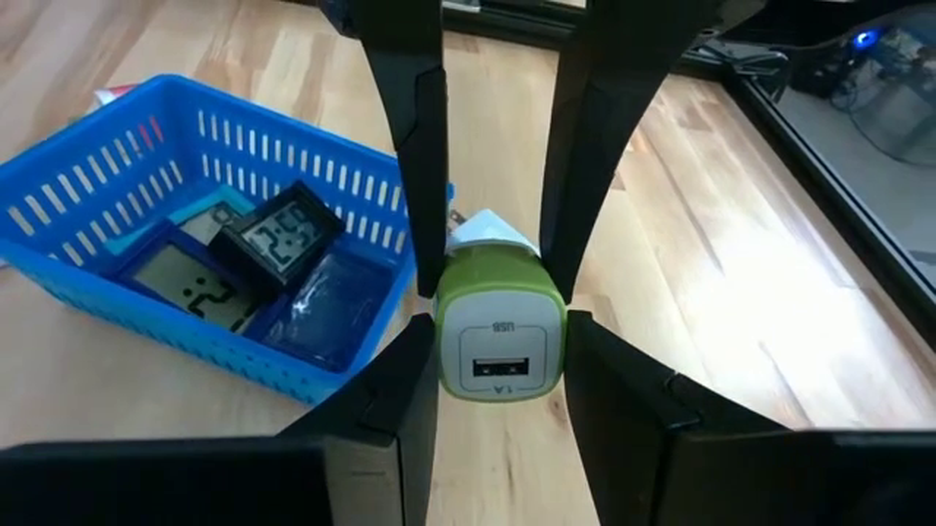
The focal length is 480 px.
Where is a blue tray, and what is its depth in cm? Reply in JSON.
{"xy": [180, 139], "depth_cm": 23.9}
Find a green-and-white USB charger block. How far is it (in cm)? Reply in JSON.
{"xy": [499, 298], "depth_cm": 10.0}
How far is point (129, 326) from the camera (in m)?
0.195
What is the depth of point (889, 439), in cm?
3.6
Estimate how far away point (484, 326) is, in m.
0.102
